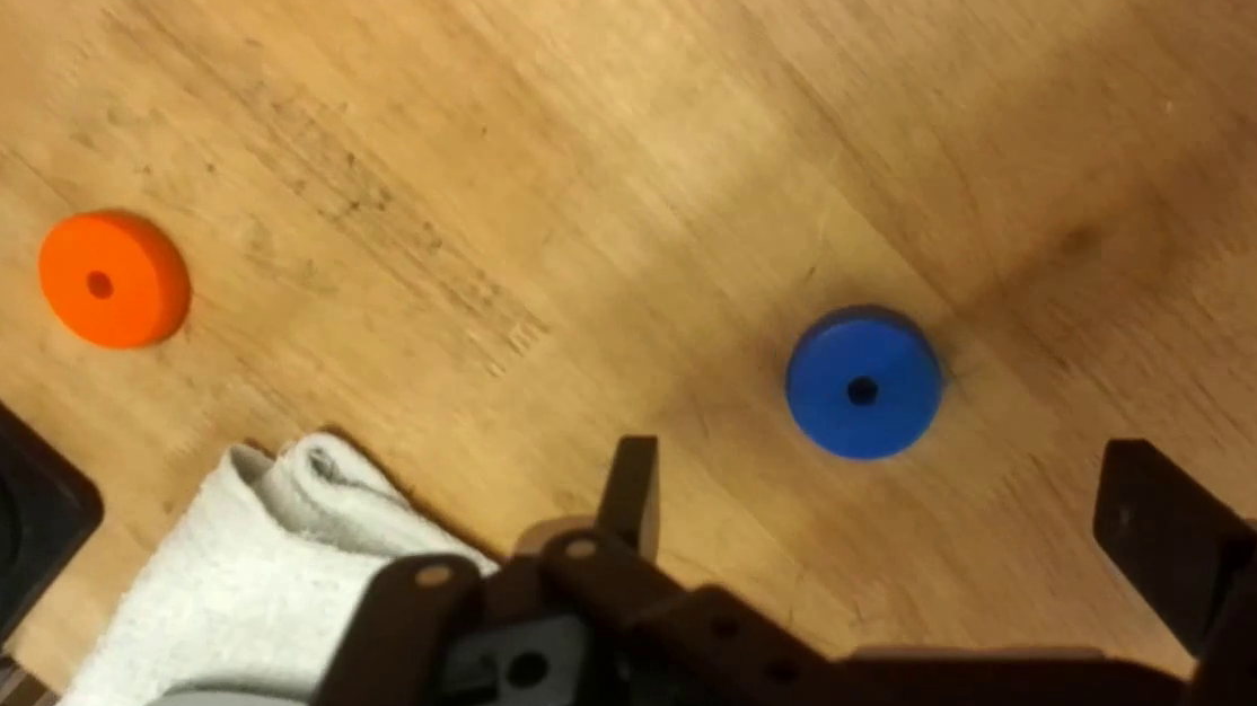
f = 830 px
Query: Find the distance between the orange-red disc seen at (113,267) and the camera.
Result: 21.9 centimetres
Query: how wide the blue disc seen at (864,372) is?
Result: 3.8 centimetres
Query: To pick up the orange-red disc seen at (113,267), how wide is it across?
Result: 3.8 centimetres
Query: whats closer to the camera the white cloth or the blue disc seen at (864,372)
Result: The blue disc
Query: Now find how far the blue disc seen at (864,372) is from the orange-red disc seen at (113,267).
Result: 19.8 centimetres
